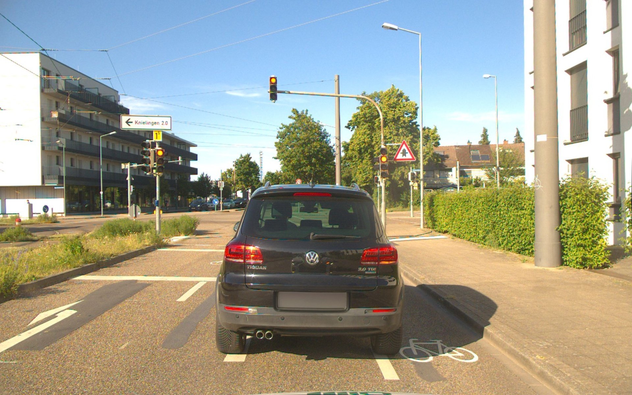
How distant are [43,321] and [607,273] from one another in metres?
9.15

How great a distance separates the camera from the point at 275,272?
4740 mm

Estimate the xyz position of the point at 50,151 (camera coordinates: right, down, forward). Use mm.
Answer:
(-28415, -4310, 55816)

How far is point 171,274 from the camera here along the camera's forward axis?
1072 centimetres

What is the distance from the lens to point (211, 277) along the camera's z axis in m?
10.3

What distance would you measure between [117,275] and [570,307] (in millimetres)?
8028

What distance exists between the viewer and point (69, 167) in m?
61.3

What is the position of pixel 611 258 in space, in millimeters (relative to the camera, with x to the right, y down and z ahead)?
(6106, 1281, 11162)

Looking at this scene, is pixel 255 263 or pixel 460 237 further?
pixel 460 237

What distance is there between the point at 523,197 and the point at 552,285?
4753 mm

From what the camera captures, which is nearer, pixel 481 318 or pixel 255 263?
pixel 255 263

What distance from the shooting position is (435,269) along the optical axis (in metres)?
10.8

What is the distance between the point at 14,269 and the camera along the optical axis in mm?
9346

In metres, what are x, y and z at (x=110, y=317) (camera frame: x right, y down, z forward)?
(-2.71, 1.50, 6.83)

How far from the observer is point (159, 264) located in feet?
40.3

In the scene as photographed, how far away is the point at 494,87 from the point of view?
3157cm

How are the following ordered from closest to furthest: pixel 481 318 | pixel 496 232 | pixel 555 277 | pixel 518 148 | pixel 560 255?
pixel 481 318 → pixel 555 277 → pixel 560 255 → pixel 496 232 → pixel 518 148

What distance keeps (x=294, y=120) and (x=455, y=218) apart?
173 feet

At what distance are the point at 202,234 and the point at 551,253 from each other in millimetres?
14845

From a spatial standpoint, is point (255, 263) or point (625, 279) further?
point (625, 279)

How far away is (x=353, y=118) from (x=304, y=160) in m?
17.7

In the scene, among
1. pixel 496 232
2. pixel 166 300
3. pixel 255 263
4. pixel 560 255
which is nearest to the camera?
pixel 255 263

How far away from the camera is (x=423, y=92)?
23.7 m
